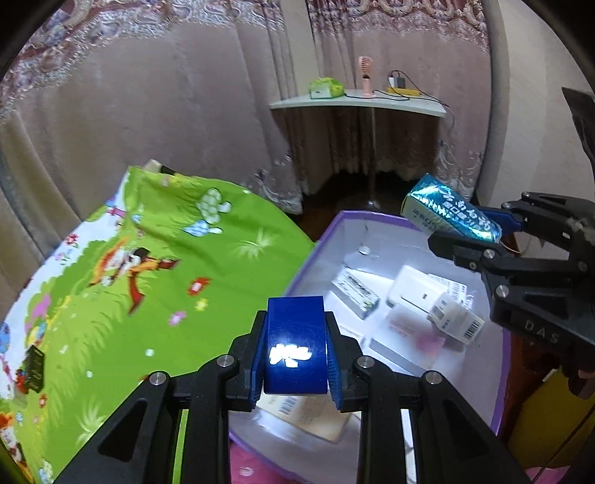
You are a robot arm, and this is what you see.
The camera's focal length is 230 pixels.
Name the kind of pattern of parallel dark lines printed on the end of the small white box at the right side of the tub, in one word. Barcode
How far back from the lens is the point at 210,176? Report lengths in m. about 0.721 meters
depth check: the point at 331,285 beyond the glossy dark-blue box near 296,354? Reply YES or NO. YES
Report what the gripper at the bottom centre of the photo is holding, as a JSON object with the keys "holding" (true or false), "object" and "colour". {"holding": true, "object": "box", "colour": "blue"}
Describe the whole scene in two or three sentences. Black gripper jaws hold a small box over a pale tub with a purple rim that contains several mostly white boxes, while another black gripper at the right holds a shiny blue packet. To the left is a bright green cloth printed with cartoon figures and flowers. Behind them, a small white table with a few items on it stands in front of greyish-beige curtains.
